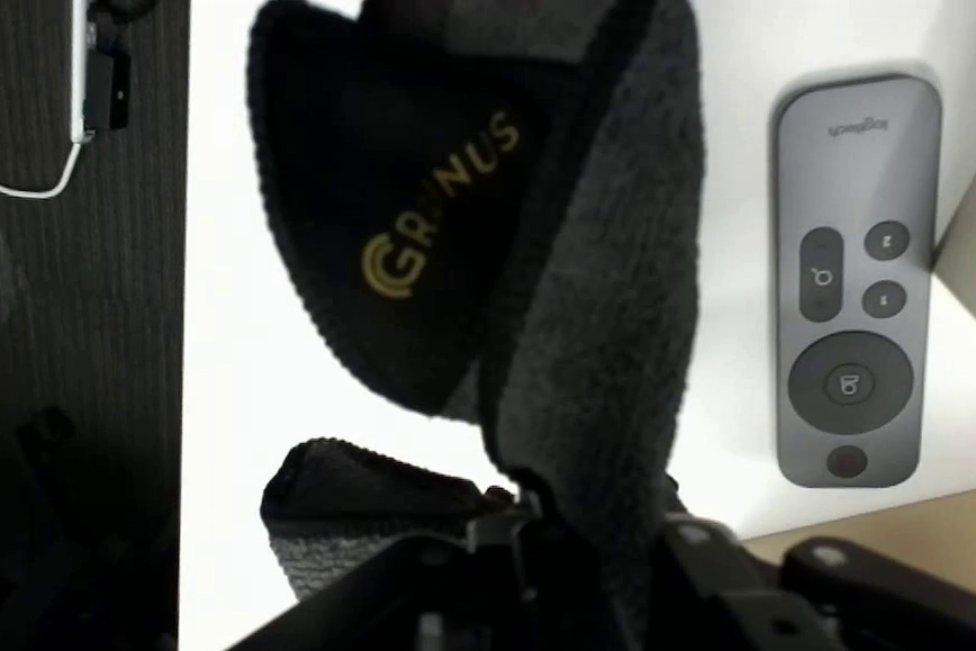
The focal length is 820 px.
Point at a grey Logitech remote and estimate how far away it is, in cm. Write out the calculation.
Location: (857, 282)
Opposite edges: (840, 488), (858, 78)
Size in pixels = √((858 - 840)² + (488 - 78)²) = 410 px
Real size ≈ 14.3 cm
Depth = focal length × real size / size in pixels = 820 × 14.3 / 410 = 28.6 cm
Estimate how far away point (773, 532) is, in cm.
33.0
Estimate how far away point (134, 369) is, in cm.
138.1
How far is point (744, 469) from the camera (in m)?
0.324
